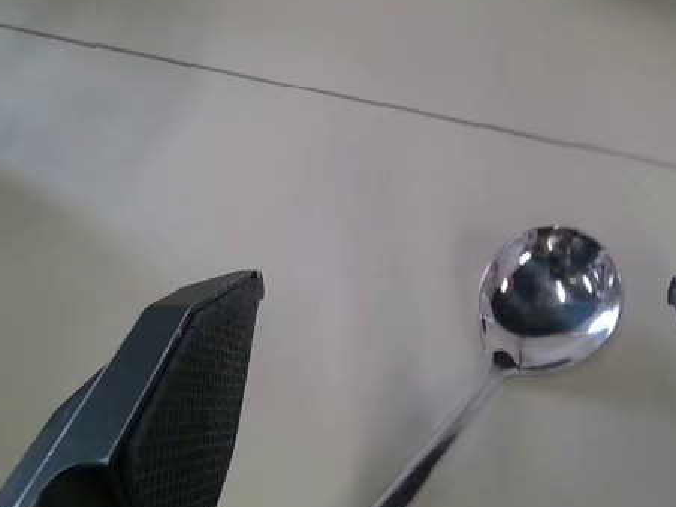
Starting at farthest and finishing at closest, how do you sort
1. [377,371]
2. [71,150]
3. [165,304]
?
[71,150] → [377,371] → [165,304]

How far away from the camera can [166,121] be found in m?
0.228

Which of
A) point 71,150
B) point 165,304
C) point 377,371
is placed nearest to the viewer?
point 165,304

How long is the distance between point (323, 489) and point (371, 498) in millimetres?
12

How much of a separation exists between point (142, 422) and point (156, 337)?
1.3 cm

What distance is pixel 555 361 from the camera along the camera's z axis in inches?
6.81

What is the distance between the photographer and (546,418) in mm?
161

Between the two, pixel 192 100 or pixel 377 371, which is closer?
pixel 377 371

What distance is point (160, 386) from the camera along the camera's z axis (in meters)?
0.065

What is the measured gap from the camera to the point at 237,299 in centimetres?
9.1

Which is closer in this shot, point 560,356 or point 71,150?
point 560,356

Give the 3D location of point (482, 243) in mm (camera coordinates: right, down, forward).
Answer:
(50, -4, 202)

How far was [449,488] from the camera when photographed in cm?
14.7

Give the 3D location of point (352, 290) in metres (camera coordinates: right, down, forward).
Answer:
(0.005, 0.012, 0.186)

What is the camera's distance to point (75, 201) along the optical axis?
201 millimetres

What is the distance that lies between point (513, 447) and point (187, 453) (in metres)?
0.110

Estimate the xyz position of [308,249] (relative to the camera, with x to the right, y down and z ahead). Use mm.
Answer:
(-9, -1, 195)

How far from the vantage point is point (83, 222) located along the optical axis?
0.196m

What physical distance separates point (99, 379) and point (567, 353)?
0.145 meters

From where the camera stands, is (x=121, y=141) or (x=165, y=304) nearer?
(x=165, y=304)

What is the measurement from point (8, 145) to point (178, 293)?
0.163 m

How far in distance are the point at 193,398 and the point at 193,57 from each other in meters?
0.209

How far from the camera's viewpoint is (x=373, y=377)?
16.8 cm
